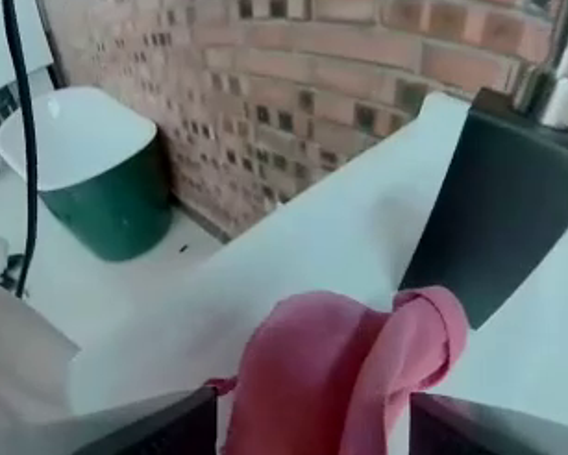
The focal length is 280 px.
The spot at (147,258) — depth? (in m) Close to 1.273 m.
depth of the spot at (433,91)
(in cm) Depth: 36.2 cm.
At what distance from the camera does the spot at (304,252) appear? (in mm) About 190 mm from the camera.
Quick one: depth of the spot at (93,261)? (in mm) Estimated at 1244 mm.
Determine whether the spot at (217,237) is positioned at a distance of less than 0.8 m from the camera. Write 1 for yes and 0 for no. 0
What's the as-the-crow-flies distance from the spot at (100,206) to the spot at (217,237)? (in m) About 0.535 m apart.
